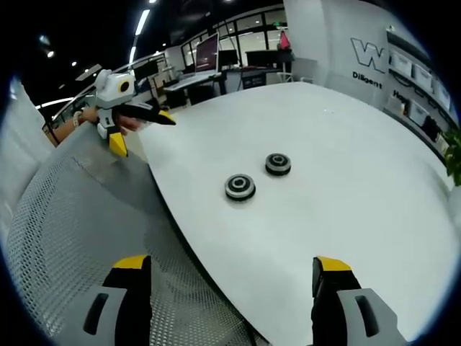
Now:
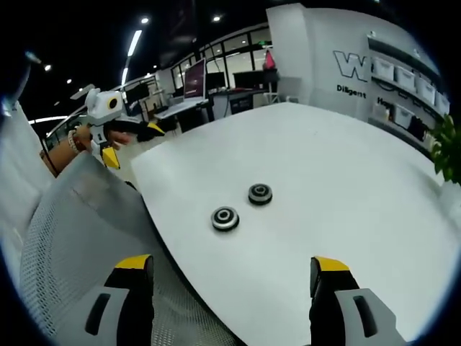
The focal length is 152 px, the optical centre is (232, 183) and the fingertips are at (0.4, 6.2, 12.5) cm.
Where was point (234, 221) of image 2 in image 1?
[250, 190]
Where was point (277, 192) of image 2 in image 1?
[295, 164]
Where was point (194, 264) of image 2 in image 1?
[203, 236]
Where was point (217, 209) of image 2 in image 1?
[232, 176]
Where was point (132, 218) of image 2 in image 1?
[138, 189]
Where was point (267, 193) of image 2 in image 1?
[286, 164]
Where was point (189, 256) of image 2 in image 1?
[197, 228]
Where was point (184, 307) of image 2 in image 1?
[186, 282]
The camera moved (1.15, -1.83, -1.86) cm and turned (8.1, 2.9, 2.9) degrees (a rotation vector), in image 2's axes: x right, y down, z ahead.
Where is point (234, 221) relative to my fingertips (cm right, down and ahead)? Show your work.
Match in image 1: (250, 190)
Lens distortion: small
With the camera's turn undone = (250, 190) rotated by (-8.1, -2.9, -2.9) degrees = (243, 211)
Disparity in y = 211 - 221 = -10 px
Pixels from centre = 211 - 183 = 28 px
Depth = (focal length * move down - pixels from centre * move ahead) / disparity = (152 * (-1.83) - 28 * (-1.86)) / (-10) = (-278.16 - (-52.08)) / (-10) = -226.08 / (-10) = 22.6 cm
Right of the camera = (x - centre x) * depth / focal length = (234 - 232) * 22.6 / 152 = 0.3 cm
Down from the camera = (y - centre y) * depth / focal length = (221 - 183) * 22.6 / 152 = 5.7 cm
From the fingertips = (right, down, depth) - fingertips = (0.3, 5.7, 22.6) - (0.4, 6.2, 12.5) = (-0.1, -0.5, 10.1) cm
Between the fingers? no
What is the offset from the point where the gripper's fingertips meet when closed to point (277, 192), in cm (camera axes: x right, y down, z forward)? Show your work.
Match in image 1: (295, 164)
Lens distortion: small
With the camera's turn undone = (295, 164) rotated by (-8.1, -2.9, -2.9) degrees = (285, 183)
Disparity in y = 183 - 192 = -9 px, too small to triangulate
Depth by eye: about 28.3 cm
Right of the camera: about 8.7 cm
Down from the camera: about 1.6 cm
From the fingertips = (right, down, depth) - fingertips = (8.7, 1.6, 28.3) - (0.4, 6.2, 12.5) = (8.3, -4.6, 15.8) cm
Between the fingers? no
